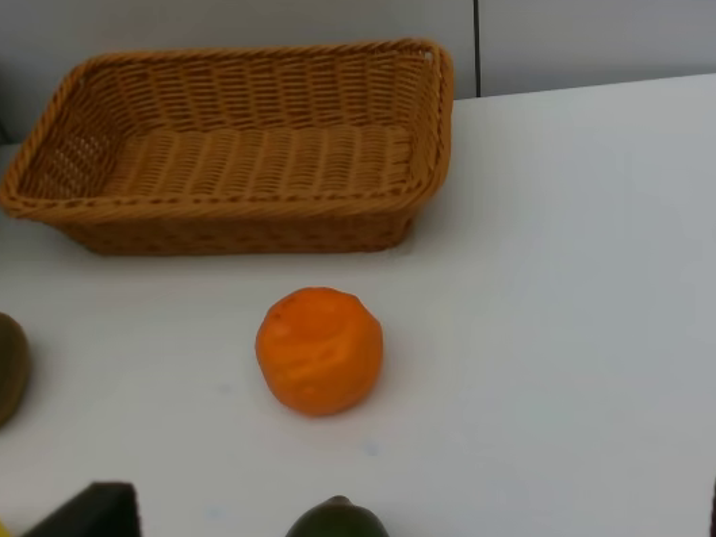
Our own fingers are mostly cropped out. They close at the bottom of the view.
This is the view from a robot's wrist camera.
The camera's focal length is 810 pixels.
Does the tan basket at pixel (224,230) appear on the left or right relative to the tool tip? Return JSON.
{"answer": "left"}
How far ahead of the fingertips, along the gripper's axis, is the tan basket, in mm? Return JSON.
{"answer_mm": 415}
